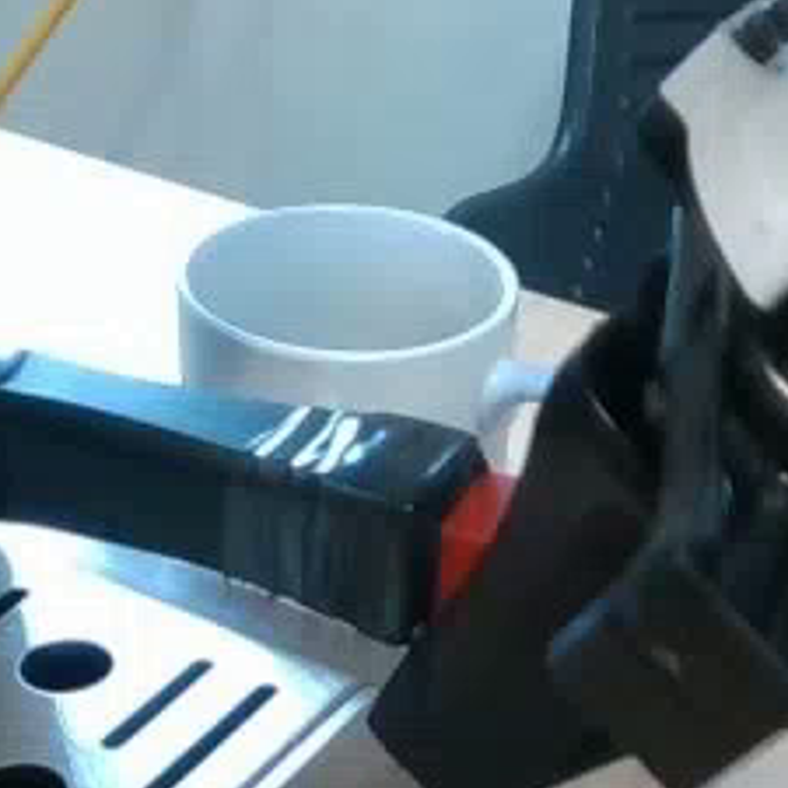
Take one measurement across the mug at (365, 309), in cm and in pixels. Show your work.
Physical size ~ 8.2 cm
Endpoints: (179, 282), (515, 332)
Size in pixels = sqrt((515 - 179)**2 + (332 - 282)**2) = 340 px
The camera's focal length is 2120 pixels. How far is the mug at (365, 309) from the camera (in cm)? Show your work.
Depth = focal length * physical size / size in pixels = 2120 * 8.2 / 340 = 51.1 cm
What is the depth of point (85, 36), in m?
1.569
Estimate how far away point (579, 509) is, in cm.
25.9
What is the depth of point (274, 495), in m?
0.294
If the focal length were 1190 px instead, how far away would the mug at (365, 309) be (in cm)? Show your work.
Depth = focal length * physical size / size in pixels = 1190 * 8.2 / 340 = 28.7 cm
